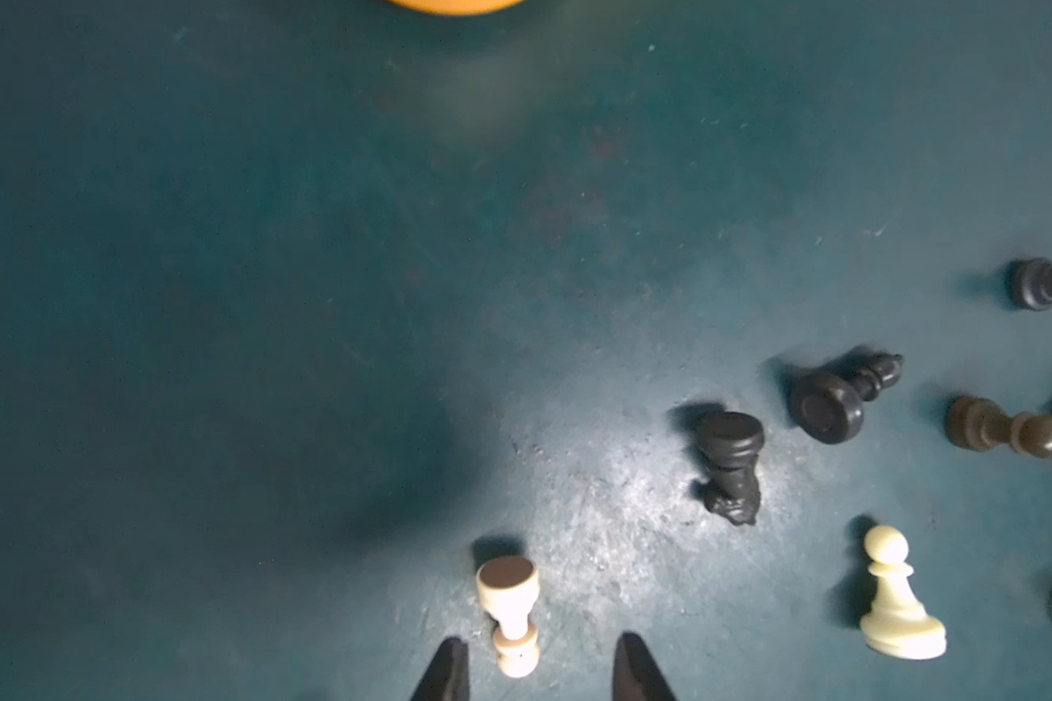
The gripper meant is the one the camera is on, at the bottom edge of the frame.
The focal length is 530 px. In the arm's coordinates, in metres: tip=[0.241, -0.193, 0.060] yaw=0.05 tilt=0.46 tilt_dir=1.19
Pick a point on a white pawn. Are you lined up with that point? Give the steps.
White pawn: at (908, 635)
Going straight down, the gripper lands at: (508, 586)
Error right in the image ≈ 0.113 m
Error up in the image ≈ -0.022 m
Image right, in the arm's axes = (cos(yaw), sin(yaw)) = (cos(0.05), sin(0.05)) = (0.999, 0.050)
Image up, in the arm's axes = (-sin(yaw), cos(yaw)) = (-0.050, 0.999)
Move = error right * image right + error up * image up = 0.113 * (0.999, 0.050) + (-0.022) * (-0.050, 0.999) = (0.114, -0.016) m
Goal = tip + move = (0.241, -0.193) + (0.114, -0.016) = (0.355, -0.209) m
Distance to move = sqrt(0.114^2 + (-0.016)^2) = 0.115 m
Lined up (within 0.02 m)? 0.115 >= 0.02, so no
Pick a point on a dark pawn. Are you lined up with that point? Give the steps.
Dark pawn: at (983, 426)
Going straight down, the gripper lands at: (508, 586)
Error right in the image ≈ 0.143 m
Error up in the image ≈ 0.032 m
Image right, in the arm's axes = (cos(yaw), sin(yaw)) = (cos(0.05), sin(0.05)) = (0.999, 0.050)
Image up, in the arm's axes = (-sin(yaw), cos(yaw)) = (-0.050, 0.999)
Move = error right * image right + error up * image up = 0.143 * (0.999, 0.050) + 0.032 * (-0.050, 0.999) = (0.141, 0.039) m
Goal = tip + move = (0.241, -0.193) + (0.141, 0.039) = (0.382, -0.154) m
Distance to move = sqrt(0.141^2 + 0.039^2) = 0.146 m
Lined up (within 0.02 m)? 0.146 >= 0.02, so no
